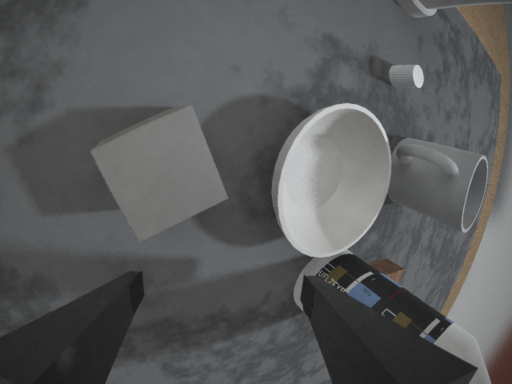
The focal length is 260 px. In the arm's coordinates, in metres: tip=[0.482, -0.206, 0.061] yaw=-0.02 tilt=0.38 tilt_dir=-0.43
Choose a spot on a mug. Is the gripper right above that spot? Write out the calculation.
Mug: at (435, 185)
Spot straight below the gripper: (209, 265)
Offset right in the image ≈ 0.173 m
Offset up in the image ≈ 0.061 m
Image right, in the arm's axes = (cos(yaw), sin(yaw)) = (cos(-0.02), sin(-0.02)) = (1.000, -0.020)
Image up, in the arm's axes = (-sin(yaw), cos(yaw)) = (0.020, 1.000)
Move = offset right × image right + offset up × image up = 0.173 × (1.000, -0.020) + 0.061 × (0.020, 1.000) = (0.174, 0.058) m
Goal = tip + move = (0.482, -0.206) + (0.174, 0.058) = (0.656, -0.148) m
Distance to move = √(0.174² + 0.058²) = 0.183 m
Lined up (within 0.02 m)? 0.183 ≥ 0.02, so no
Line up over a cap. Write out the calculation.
Cap: at (406, 76)
Spot straight below the gripper: (209, 265)
Offset right in the image ≈ 0.163 m
Offset up in the image ≈ 0.147 m
Image right, in the arm's axes = (cos(yaw), sin(yaw)) = (cos(-0.02), sin(-0.02)) = (1.000, -0.020)
Image up, in the arm's axes = (-sin(yaw), cos(yaw)) = (0.020, 1.000)
Move = offset right × image right + offset up × image up = 0.163 × (1.000, -0.020) + 0.147 × (0.020, 1.000) = (0.166, 0.144) m
Goal = tip + move = (0.482, -0.206) + (0.166, 0.144) = (0.648, -0.062) m
Distance to move = √(0.166² + 0.144²) = 0.220 m
Lined up before moving (within 0.02 m)? 0.220 ≥ 0.02, so no
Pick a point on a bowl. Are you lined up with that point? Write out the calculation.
Bowl: at (331, 179)
Spot straight below the gripper: (209, 265)
Offset right in the image ≈ 0.095 m
Offset up in the image ≈ 0.057 m
Image right, in the arm's axes = (cos(yaw), sin(yaw)) = (cos(-0.02), sin(-0.02)) = (1.000, -0.020)
Image up, in the arm's axes = (-sin(yaw), cos(yaw)) = (0.020, 1.000)
Move = offset right × image right + offset up × image up = 0.095 × (1.000, -0.020) + 0.057 × (0.020, 1.000) = (0.096, 0.055) m
Goal = tip + move = (0.482, -0.206) + (0.096, 0.055) = (0.578, -0.151) m
Distance to move = √(0.096² + 0.055²) = 0.111 m
Lined up (within 0.02 m)? 0.111 ≥ 0.02, so no
